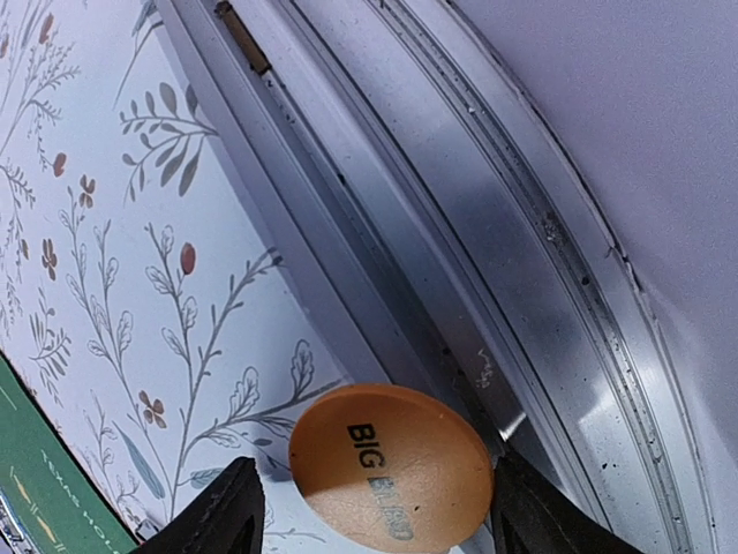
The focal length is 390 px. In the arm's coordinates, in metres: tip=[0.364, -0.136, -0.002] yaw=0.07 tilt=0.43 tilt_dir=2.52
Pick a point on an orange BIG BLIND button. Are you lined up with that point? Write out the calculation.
Orange BIG BLIND button: pixel (390, 466)
Spot straight below the gripper: (376, 476)
Gap right in the image ~ 0.008 m
Gap up in the image ~ 0.014 m
Image right, in the arm's axes = (cos(yaw), sin(yaw)) = (cos(0.07), sin(0.07)) = (0.998, 0.070)
Image up, in the arm's axes = (-sin(yaw), cos(yaw)) = (-0.070, 0.998)
Move = gap right * image right + gap up * image up = 0.008 * (0.998, 0.070) + 0.014 * (-0.070, 0.998) = (0.007, 0.015) m
Target = tip + move = (0.364, -0.136) + (0.007, 0.015) = (0.371, -0.121) m
Length of the move = sqrt(0.007**2 + 0.015**2) = 0.017 m
Lined up (within 0.02 m)? 0.017 < 0.02, so yes
